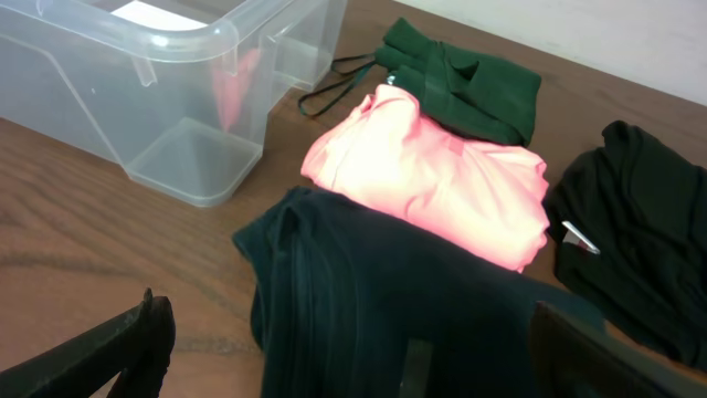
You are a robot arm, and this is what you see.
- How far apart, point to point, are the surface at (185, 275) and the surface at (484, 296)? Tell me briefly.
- The estimated distance from the surface at (484, 296) to the surface at (185, 275) is 17.2 cm.
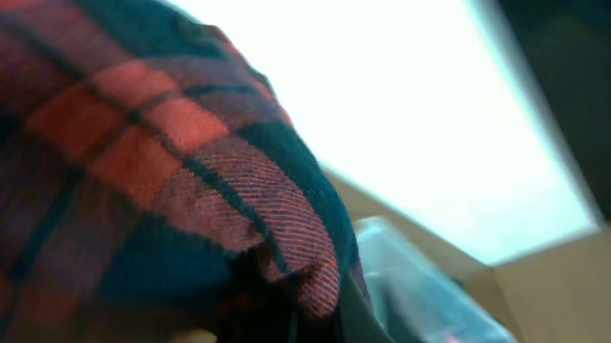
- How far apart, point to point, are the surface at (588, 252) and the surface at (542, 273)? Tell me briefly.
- The estimated distance from the surface at (542, 273) to the surface at (588, 252) is 15.0 cm.
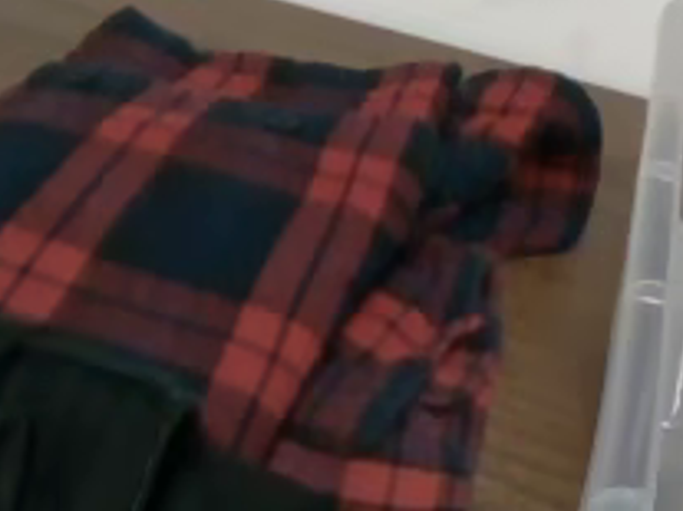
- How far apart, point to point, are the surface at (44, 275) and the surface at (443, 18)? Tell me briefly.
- The estimated distance from the surface at (443, 18) to the surface at (44, 275) is 35.0 cm.
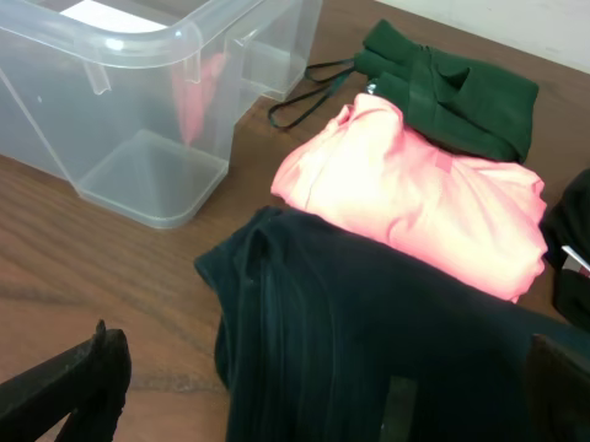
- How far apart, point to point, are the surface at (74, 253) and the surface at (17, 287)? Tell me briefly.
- The estimated distance from the surface at (17, 287) to the surface at (74, 253) is 3.2 cm.
